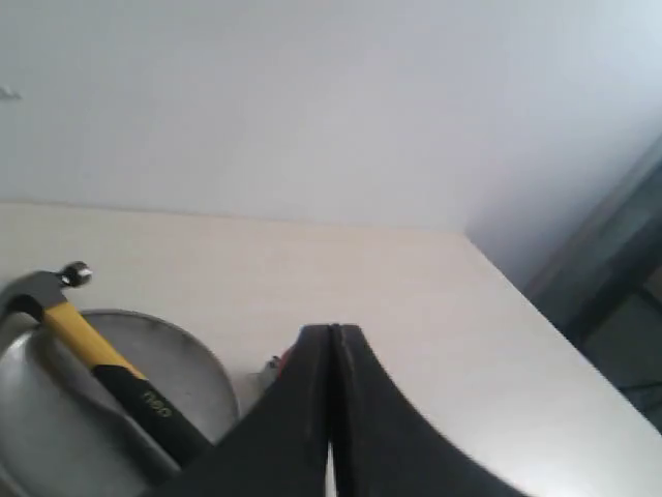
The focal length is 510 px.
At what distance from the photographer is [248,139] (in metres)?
0.65

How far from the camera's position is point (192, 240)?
0.66 m

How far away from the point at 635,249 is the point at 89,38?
6.420 ft

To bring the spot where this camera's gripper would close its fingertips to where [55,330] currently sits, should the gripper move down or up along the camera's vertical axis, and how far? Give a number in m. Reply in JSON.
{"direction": "down", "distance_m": 0.056}

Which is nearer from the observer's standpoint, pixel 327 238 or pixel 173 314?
pixel 173 314

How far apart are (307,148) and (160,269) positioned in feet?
0.85

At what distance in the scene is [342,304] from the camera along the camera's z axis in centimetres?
70.2

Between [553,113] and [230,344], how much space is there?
29.54 inches

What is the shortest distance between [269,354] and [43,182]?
1.010ft

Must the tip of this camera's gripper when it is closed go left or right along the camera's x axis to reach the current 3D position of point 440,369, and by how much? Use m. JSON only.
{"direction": "right", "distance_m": 0.150}

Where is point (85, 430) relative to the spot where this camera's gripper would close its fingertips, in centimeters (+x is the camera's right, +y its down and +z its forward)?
(-19.2, 12.8, 28.3)

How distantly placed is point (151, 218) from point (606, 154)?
1.05 meters

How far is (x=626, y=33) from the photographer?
0.90 meters

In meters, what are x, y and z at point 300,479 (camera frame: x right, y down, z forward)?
(-0.003, 0.030, 0.061)

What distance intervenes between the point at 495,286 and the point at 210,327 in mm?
636

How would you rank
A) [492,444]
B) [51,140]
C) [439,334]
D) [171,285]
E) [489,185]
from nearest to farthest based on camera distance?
[51,140] < [171,285] < [492,444] < [439,334] < [489,185]

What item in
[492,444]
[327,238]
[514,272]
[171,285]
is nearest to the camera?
[171,285]

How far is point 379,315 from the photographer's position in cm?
72.5

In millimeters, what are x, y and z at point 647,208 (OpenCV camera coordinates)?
(988, -52, 1598)

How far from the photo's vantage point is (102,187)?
59.6cm

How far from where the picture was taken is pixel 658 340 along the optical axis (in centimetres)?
282.5

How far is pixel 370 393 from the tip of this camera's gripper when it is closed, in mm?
35

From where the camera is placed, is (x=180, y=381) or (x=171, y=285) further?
(x=171, y=285)

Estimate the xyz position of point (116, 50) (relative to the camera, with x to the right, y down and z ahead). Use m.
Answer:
(-0.203, -0.167, 0.490)

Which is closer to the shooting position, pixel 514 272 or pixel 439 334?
pixel 439 334

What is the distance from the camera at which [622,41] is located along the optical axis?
2.975 feet

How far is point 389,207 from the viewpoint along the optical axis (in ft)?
3.01
